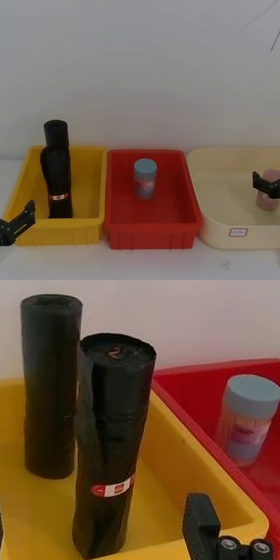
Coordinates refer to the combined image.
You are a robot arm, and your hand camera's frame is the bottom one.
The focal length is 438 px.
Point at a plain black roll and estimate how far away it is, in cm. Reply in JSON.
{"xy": [49, 385], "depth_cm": 35.8}
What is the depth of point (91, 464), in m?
0.285
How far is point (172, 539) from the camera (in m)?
0.365
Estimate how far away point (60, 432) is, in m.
0.387
